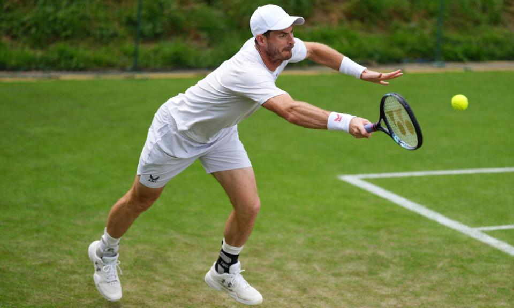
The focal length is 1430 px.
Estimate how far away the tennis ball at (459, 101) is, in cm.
1191.4
